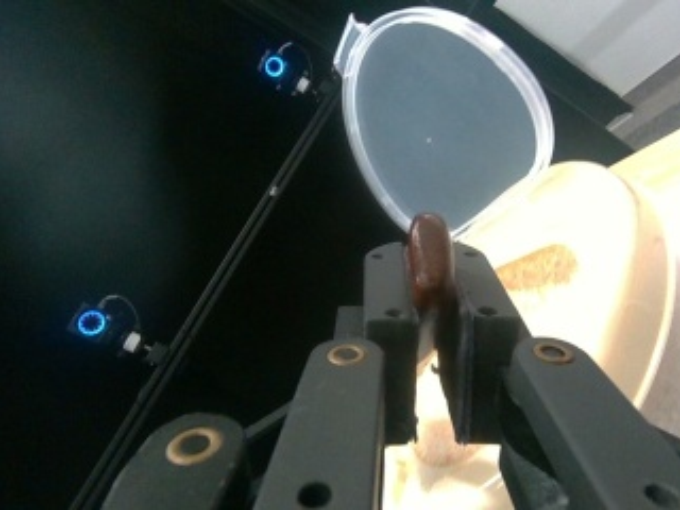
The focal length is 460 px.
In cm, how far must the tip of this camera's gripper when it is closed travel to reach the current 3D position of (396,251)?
0.9

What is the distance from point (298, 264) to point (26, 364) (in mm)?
675

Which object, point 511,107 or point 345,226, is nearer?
point 511,107

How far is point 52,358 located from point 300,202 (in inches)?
28.41

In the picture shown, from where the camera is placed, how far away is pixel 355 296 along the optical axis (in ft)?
4.467

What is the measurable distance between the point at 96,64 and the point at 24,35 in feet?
0.557

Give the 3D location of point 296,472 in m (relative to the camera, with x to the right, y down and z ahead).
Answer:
(-0.005, 0.024, 0.051)

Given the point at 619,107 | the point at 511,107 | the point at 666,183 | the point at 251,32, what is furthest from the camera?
the point at 619,107

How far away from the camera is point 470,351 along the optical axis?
0.077 meters

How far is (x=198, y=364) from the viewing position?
1206mm

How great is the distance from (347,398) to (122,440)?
124.2 cm

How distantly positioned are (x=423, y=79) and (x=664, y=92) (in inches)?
73.13

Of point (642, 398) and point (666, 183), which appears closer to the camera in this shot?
point (642, 398)

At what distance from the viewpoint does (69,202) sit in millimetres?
1199

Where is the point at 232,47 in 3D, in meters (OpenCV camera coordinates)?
(-0.319, -0.624, 1.417)

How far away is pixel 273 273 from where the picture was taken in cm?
131.1

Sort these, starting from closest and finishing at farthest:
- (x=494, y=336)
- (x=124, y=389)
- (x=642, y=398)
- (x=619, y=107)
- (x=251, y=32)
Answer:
(x=494, y=336), (x=642, y=398), (x=124, y=389), (x=251, y=32), (x=619, y=107)

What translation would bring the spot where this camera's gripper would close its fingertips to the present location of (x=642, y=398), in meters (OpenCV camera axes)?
(0.080, 0.040, 0.030)

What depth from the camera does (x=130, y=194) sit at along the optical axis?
4.086 feet

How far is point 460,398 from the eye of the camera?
0.080m

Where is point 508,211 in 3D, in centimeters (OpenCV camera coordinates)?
(9.7, -2.5, 25.7)

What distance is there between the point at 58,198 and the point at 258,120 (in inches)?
22.02

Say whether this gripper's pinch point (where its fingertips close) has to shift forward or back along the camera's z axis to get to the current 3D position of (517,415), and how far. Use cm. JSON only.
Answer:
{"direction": "back", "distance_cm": 4.0}

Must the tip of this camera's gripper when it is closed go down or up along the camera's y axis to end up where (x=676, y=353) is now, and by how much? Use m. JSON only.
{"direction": "down", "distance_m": 0.030}

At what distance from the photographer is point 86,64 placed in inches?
50.32

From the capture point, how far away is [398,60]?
0.831 ft

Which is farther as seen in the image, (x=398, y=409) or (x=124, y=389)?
(x=124, y=389)
